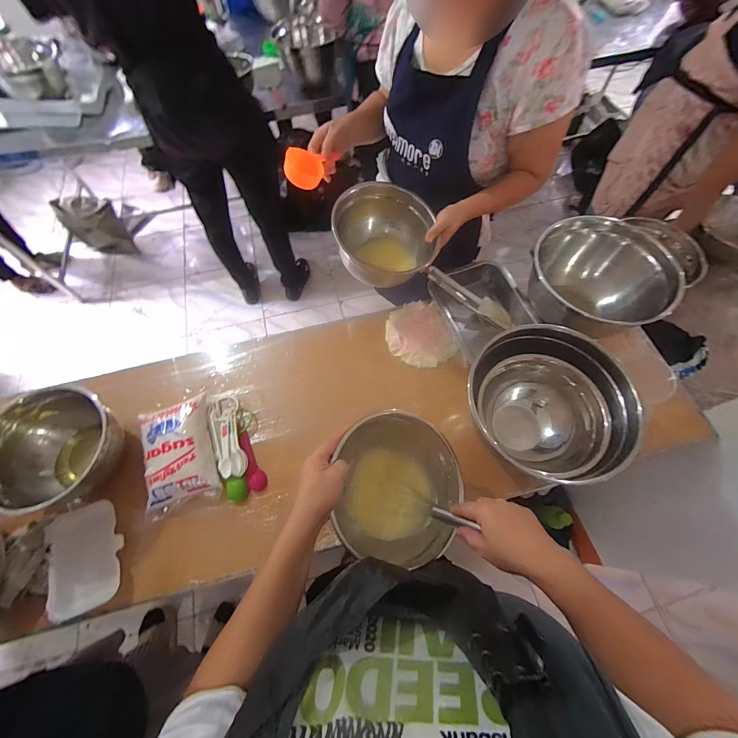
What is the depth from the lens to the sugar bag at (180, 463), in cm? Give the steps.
Edge pixels: (205, 393), (153, 518)
Actual span across the view ≈ 26.0 cm
Span in the image = √((205 - 153)² + (518 - 393)²) = 135 px
Focal length ≈ 320 px
Depth = focal length × actual span / span in the image = 320 × 26.0 / 135 = 61.6 cm
